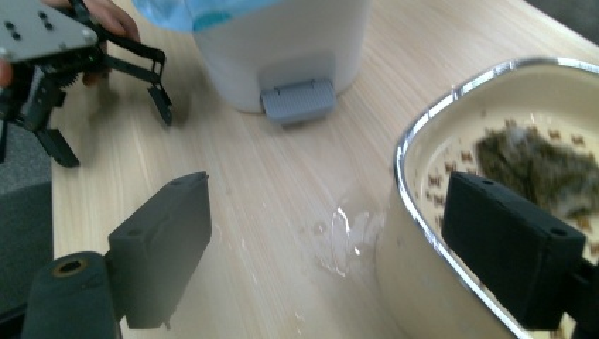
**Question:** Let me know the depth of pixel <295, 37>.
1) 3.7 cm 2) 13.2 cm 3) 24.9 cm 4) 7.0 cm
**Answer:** 3)

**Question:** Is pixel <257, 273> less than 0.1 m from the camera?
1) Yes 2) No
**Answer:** 2)

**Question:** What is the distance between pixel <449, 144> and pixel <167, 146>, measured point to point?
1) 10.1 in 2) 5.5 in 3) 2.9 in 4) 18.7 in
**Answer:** 1)

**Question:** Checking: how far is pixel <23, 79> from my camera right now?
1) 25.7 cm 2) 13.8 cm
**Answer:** 1)

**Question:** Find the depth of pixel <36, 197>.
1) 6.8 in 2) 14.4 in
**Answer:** 2)

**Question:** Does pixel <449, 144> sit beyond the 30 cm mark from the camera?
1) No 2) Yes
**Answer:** 1)

